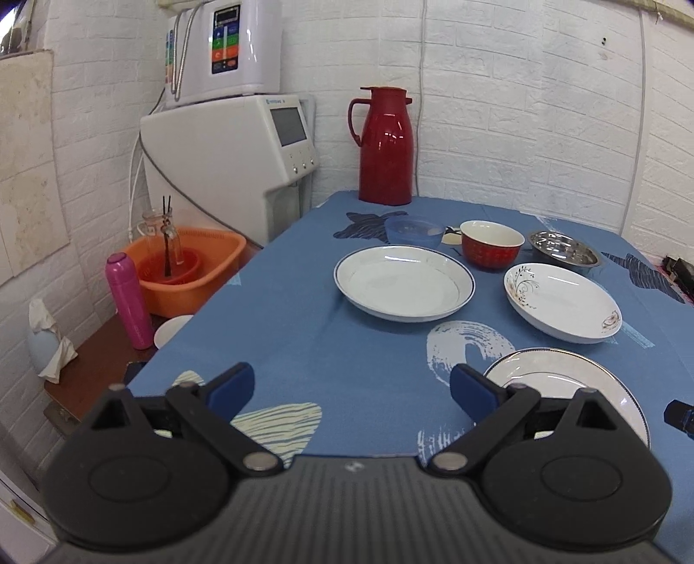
(1) Which of the flat silver-rimmed plate at pixel (573, 382) and the red thermos jug at pixel (386, 145) is at the front, depth-wise?
Solution: the flat silver-rimmed plate
(2) Which of the small blue bowl at pixel (414, 229) and the point at (453, 403) is at the front, depth-wise?
Solution: the point at (453, 403)
(3) Which of the pink bottle at pixel (128, 302) and the flowered white plate at pixel (562, 302) is at the front, depth-wise?
Solution: the flowered white plate
(4) Which of the point at (328, 391) and the blue-rimmed white plate at pixel (404, 282) is at the front, depth-wise?
Solution: the point at (328, 391)
(5) Which of the point at (626, 345) and the point at (630, 247) is at the front, depth-wise?
Solution: the point at (626, 345)
(6) Which of the point at (334, 190) and the point at (394, 329) is at the front, depth-wise?
Solution: the point at (394, 329)
(7) Tell me how far into the scene the point at (86, 231) sits, measured from the camera. A rough figure will do.
Solution: 0.60 m
(8) Estimate the distance that separates the blue-rimmed white plate at pixel (404, 282) and the red thermos jug at pixel (386, 145). A rough figure will do.
Solution: 0.41 m
